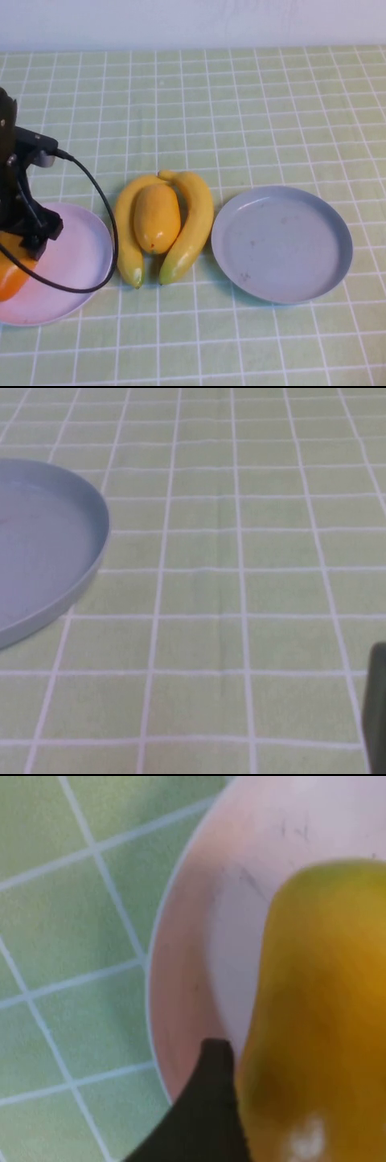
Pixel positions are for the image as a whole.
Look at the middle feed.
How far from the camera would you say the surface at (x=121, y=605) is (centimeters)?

Around 34.1cm.

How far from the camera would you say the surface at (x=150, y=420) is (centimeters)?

Around 52.6cm.

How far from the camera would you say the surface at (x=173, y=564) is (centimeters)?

Around 36.9cm.

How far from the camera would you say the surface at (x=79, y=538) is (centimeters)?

Around 38.8cm.

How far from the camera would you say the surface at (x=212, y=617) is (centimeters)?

Around 33.1cm.

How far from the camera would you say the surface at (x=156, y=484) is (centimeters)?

Around 44.4cm.

